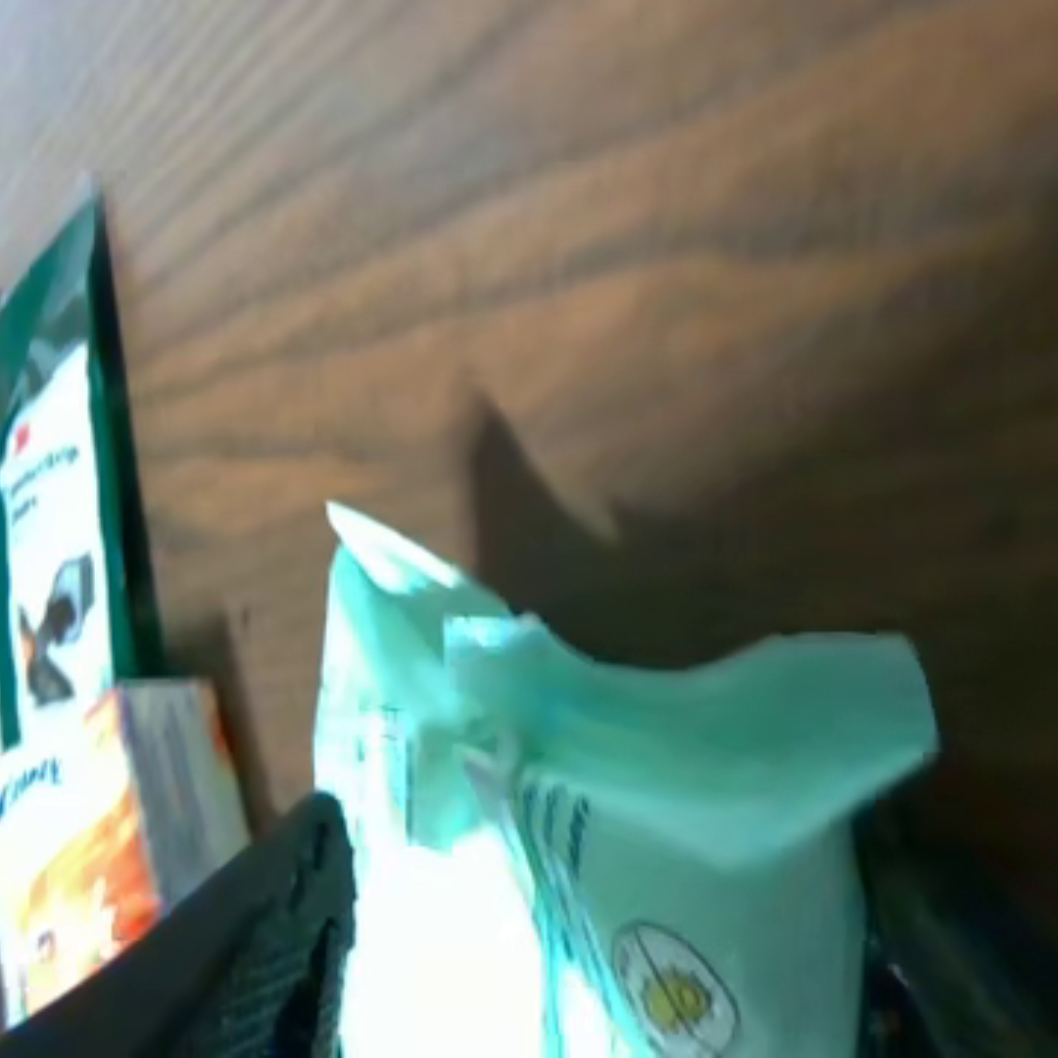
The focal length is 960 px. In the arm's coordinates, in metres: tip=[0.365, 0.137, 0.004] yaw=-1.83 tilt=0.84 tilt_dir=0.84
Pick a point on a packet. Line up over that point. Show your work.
Packet: pixel (653, 768)
Spot straight below the gripper: (583, 874)
Offset right in the image ≈ 0.005 m
Offset up in the image ≈ 0.011 m
Image right, in the arm's axes = (cos(yaw), sin(yaw)) = (cos(-1.83), sin(-1.83)) = (-0.256, -0.967)
Image up, in the arm's axes = (-sin(yaw), cos(yaw)) = (0.967, -0.256)
Move = offset right × image right + offset up × image up = 0.005 × (-0.256, -0.967) + 0.011 × (0.967, -0.256) = (0.009, -0.008) m
Goal = tip + move = (0.365, 0.137) + (0.009, -0.008) = (0.374, 0.129) m
Length of the move = √(0.009² + (-0.008)²) = 0.012 m
Lined up before moving (within 0.02 m)? 0.012 < 0.02, so yes
